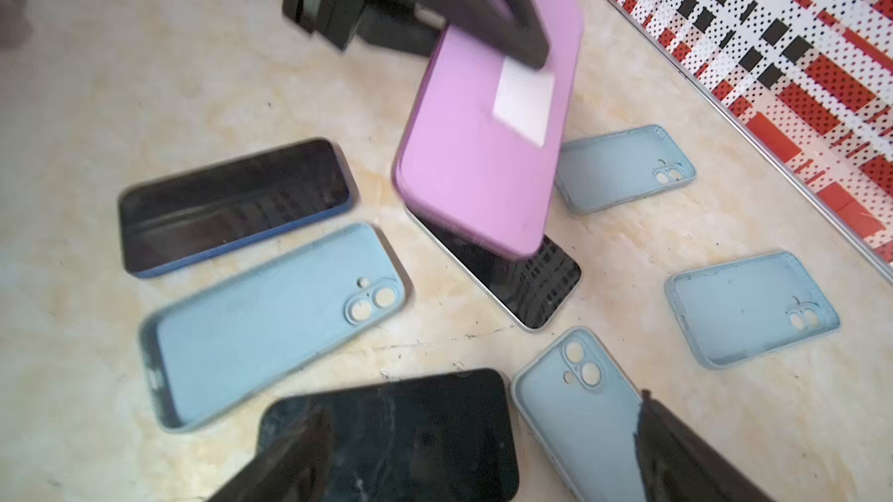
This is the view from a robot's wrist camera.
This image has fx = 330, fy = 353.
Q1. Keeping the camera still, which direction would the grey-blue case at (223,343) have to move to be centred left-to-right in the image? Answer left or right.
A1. right

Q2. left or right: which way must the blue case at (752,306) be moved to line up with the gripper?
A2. left

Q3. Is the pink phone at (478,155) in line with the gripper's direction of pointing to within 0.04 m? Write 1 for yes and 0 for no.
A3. 0

